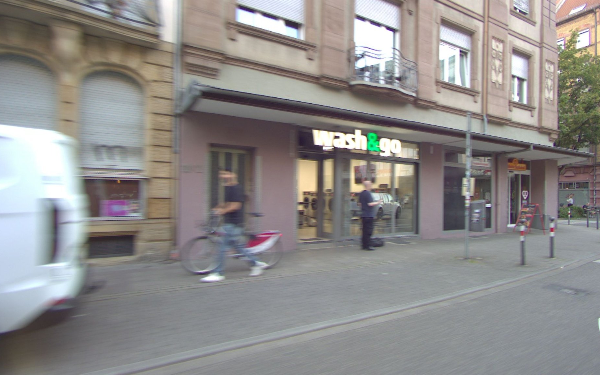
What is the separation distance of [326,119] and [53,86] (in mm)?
5376

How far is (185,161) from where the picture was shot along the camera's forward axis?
6606 millimetres

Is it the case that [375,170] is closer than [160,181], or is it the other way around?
[160,181]

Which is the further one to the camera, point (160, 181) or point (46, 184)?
point (160, 181)

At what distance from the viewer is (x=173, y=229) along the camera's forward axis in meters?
6.65

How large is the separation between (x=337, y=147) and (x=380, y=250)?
9.12 ft

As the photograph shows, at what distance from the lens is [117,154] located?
252 inches

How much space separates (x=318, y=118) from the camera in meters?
7.44

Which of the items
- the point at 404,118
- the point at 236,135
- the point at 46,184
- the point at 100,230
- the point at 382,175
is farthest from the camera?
the point at 382,175

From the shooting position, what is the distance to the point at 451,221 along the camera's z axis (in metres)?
10.8

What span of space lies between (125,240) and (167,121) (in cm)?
242

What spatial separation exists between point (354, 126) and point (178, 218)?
4711mm

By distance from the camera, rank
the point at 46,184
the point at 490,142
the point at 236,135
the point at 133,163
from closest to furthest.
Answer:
the point at 46,184 < the point at 133,163 < the point at 236,135 < the point at 490,142

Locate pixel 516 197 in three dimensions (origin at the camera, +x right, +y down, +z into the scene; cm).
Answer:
(949, 43, 1390)

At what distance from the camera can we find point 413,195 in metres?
10.1

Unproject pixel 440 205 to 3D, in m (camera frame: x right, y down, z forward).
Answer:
(4.65, 0.55, 10.53)

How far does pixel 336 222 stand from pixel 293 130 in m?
2.59

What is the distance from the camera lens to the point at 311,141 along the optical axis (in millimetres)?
7793

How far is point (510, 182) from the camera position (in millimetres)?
16871

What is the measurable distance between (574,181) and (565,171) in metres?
4.82

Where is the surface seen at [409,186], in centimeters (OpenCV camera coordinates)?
(351, -2, 1021)

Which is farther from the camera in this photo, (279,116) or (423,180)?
(423,180)

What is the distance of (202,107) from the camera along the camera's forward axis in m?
6.61
